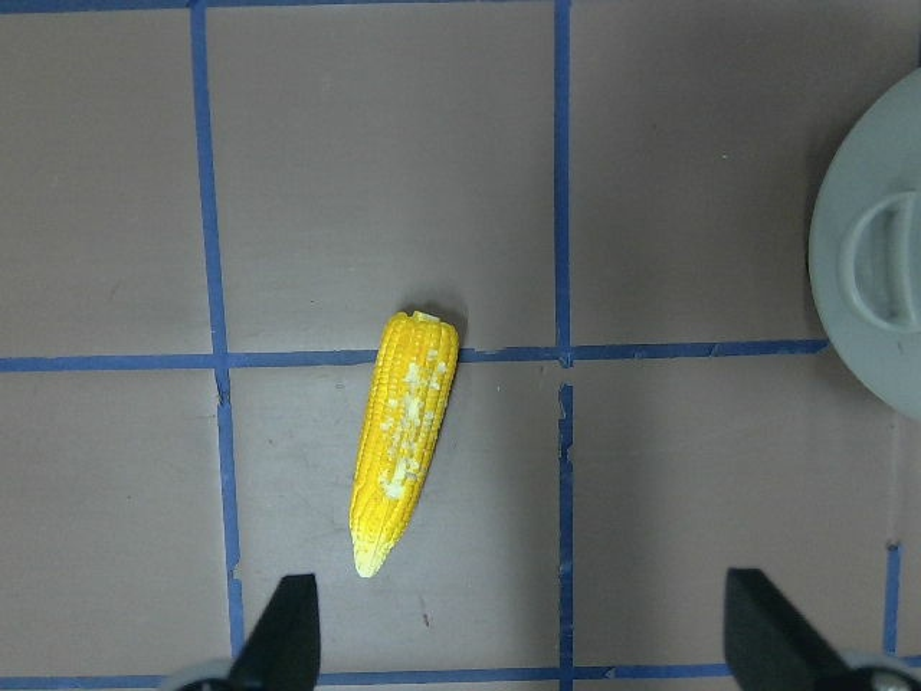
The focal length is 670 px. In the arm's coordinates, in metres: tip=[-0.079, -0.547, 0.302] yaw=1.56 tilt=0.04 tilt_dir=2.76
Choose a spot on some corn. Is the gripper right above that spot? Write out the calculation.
Corn: at (418, 356)
Spot straight below the gripper: (478, 398)
Gap right in the picture ~ -0.038 m
Gap up in the picture ~ 0.035 m
Picture right, in the arm's axes = (cos(yaw), sin(yaw)) = (cos(1.56), sin(1.56)) = (0.011, 1.000)
Picture up, in the arm's axes = (-sin(yaw), cos(yaw)) = (-1.000, 0.011)
Move = gap right * picture right + gap up * picture up = -0.038 * (0.011, 1.000) + 0.035 * (-1.000, 0.011) = (-0.035, -0.038) m
Goal = tip + move = (-0.079, -0.547) + (-0.035, -0.038) = (-0.114, -0.585) m
Distance to move = sqrt((-0.035)**2 + (-0.038)**2) = 0.052 m
Lined up (within 0.02 m)? 0.052 >= 0.02, so no
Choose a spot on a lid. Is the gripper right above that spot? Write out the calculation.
Lid: at (865, 238)
Spot straight below the gripper: (478, 398)
Gap right in the picture ~ 0.204 m
Gap up in the picture ~ 0.097 m
Picture right, in the arm's axes = (cos(yaw), sin(yaw)) = (cos(1.56), sin(1.56)) = (0.011, 1.000)
Picture up, in the arm's axes = (-sin(yaw), cos(yaw)) = (-1.000, 0.011)
Move = gap right * picture right + gap up * picture up = 0.204 * (0.011, 1.000) + 0.097 * (-1.000, 0.011) = (-0.095, 0.205) m
Goal = tip + move = (-0.079, -0.547) + (-0.095, 0.205) = (-0.174, -0.342) m
Distance to move = sqrt((-0.095)**2 + 0.205**2) = 0.226 m
Lined up (within 0.02 m)? 0.226 >= 0.02, so no
